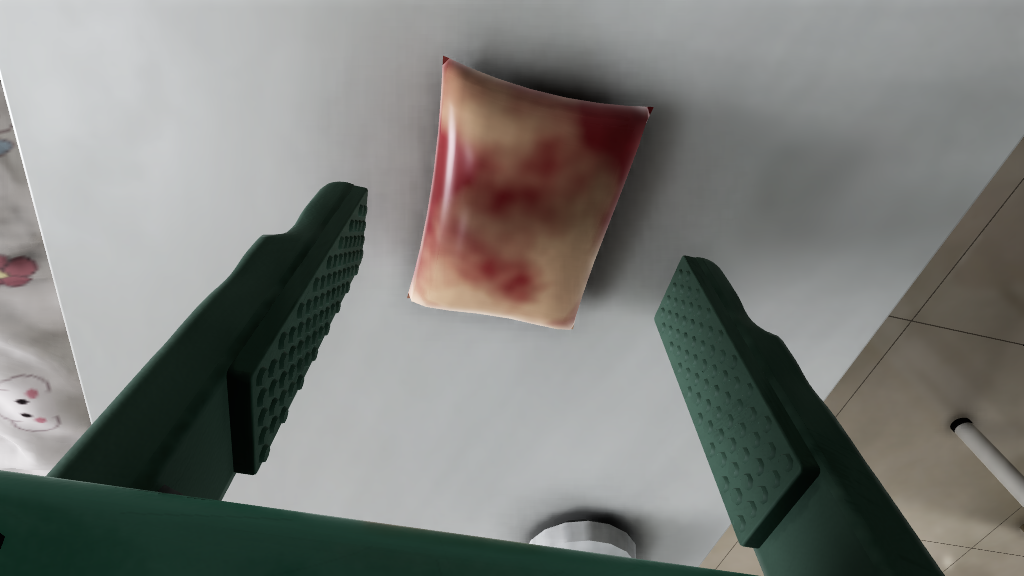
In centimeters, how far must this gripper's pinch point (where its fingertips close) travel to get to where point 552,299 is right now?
2.7

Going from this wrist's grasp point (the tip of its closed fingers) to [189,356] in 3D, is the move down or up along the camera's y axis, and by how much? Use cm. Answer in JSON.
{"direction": "down", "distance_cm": 1.9}

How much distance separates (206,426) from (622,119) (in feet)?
0.395

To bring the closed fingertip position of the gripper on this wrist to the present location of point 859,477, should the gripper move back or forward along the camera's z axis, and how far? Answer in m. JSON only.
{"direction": "back", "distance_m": 0.063}

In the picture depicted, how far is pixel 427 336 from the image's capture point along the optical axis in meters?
0.209

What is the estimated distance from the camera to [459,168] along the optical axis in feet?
0.469

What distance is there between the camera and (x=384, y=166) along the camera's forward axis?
0.564 ft

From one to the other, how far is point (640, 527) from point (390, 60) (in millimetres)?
247

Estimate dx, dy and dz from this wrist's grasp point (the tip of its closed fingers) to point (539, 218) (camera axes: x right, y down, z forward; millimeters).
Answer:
(5, -9, 0)

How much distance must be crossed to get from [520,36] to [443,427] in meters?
0.162

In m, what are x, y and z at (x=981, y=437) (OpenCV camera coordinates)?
(1.064, 0.339, 1.205)

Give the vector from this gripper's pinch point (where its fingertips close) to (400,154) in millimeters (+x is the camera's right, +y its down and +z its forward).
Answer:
(-38, -33, 24)

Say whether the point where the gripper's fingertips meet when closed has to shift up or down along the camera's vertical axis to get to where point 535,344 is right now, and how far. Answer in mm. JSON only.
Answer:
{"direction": "down", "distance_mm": 32}

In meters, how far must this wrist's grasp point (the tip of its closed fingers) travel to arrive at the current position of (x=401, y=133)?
0.057

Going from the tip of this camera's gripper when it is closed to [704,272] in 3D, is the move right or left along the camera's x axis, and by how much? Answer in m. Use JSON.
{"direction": "right", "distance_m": 0.046}

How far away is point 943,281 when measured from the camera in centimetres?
105.5

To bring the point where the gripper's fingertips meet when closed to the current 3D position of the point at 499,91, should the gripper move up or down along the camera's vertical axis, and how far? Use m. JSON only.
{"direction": "up", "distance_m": 0.042}

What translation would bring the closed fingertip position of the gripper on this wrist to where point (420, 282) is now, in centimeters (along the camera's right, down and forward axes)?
(-3.2, 0.8, 2.3)

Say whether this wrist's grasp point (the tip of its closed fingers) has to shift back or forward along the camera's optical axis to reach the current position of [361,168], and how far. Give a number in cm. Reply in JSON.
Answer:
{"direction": "forward", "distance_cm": 2.7}

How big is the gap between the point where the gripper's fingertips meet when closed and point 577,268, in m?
0.022
